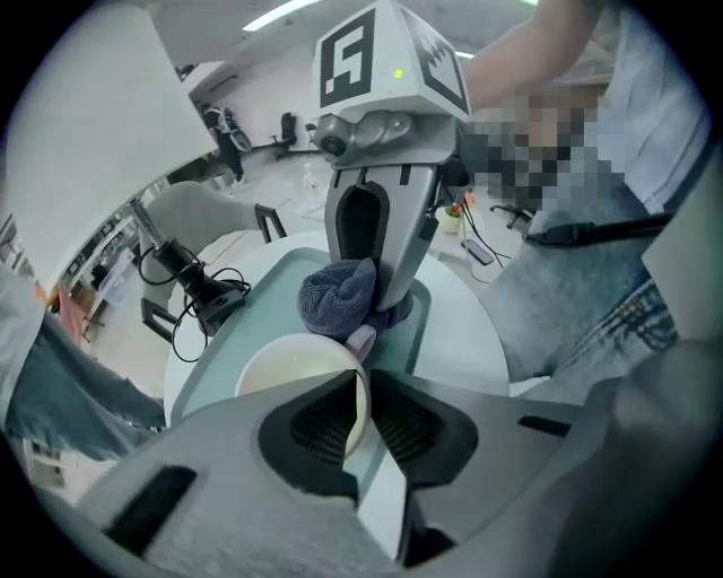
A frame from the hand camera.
> Can you tell how far the mug at [284, 367] is from the camera in millimetres?
Around 121 millimetres
> I'd like to know the distance between the point at [308, 217] and the mug at [284, 367]. (Unit: millimetres)
Around 853 millimetres
> Estimate depth: the point at [354, 138]. (Unit: millimetres)
Around 85 millimetres
> distance the point at [432, 178] and the point at [392, 377]
(Unit: millimetres)
Around 116 millimetres
> In terms of distance to the camera, which is greater: the point at [453, 184] or the point at [211, 359]?
The point at [211, 359]
> Does the camera see the point at [308, 217] from a shorter distance than the point at [432, 178]? (yes/no)
No
> how far is the point at [453, 184] from the point at [354, 138] in real life
(Unit: millimetres)
Around 76 millimetres
> Say whether the point at [392, 377] is located less than 200 millimetres from the camera that shot this. (yes/no)
Yes
